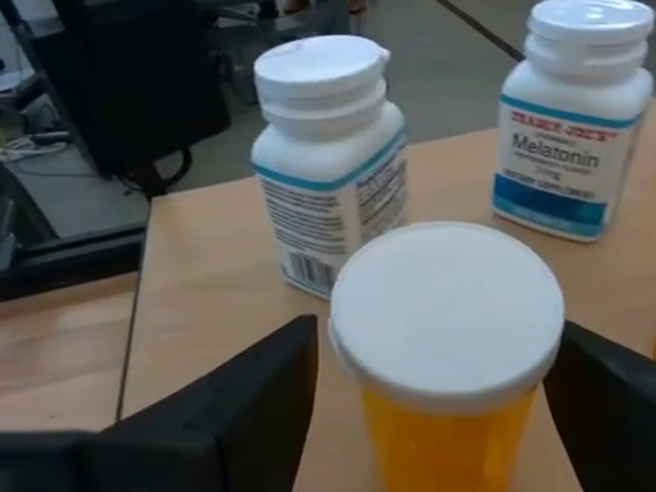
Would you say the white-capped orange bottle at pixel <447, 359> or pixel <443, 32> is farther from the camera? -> Pixel <443, 32>.
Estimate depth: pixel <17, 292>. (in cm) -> 28.2 centimeters.
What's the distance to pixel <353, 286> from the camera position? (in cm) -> 9.9 centimeters.
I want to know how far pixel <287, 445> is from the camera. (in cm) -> 8.4 centimeters.
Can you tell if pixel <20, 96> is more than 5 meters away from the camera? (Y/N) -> N.
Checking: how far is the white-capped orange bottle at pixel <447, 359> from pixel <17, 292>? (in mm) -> 272 millimeters.
